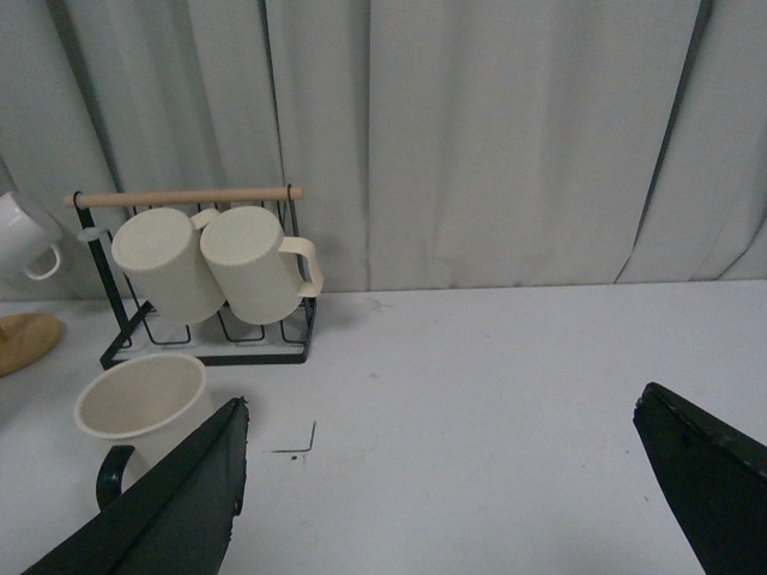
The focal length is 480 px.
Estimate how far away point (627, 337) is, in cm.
56.0
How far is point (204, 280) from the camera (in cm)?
46.1
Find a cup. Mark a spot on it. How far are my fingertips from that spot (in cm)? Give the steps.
Where the fingertips would meet: at (421, 400), depth: about 10.0 cm
Cup: at (246, 248), depth: about 43.0 cm
Forward = object depth - fingertip depth = 43.0 - 10.0 = 33.0 cm
Right of the fingertips: about -13.2 cm
Down from the fingertips: about -6.3 cm
Straight-line distance = sqrt(forward^2 + right^2 + down^2) = sqrt(33.0^2 + (-13.2)^2 + (-6.3)^2) = 36.1 cm
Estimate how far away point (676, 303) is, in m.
0.622
